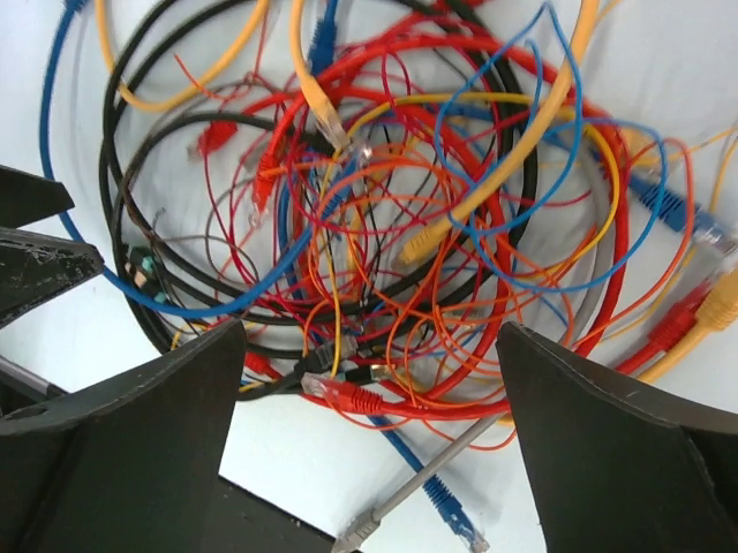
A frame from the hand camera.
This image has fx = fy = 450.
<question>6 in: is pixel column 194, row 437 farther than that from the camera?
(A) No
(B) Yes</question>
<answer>(A) No</answer>
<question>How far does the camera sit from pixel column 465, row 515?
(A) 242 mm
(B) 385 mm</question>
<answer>(A) 242 mm</answer>
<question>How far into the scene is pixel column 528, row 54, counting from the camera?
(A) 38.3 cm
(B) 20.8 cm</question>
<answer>(B) 20.8 cm</answer>
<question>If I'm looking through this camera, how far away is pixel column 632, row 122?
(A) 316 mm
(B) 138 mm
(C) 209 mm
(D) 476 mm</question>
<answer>(C) 209 mm</answer>
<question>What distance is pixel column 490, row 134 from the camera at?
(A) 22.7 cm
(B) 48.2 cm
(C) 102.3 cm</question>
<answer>(A) 22.7 cm</answer>
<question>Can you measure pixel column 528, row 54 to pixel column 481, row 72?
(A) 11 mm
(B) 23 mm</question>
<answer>(B) 23 mm</answer>
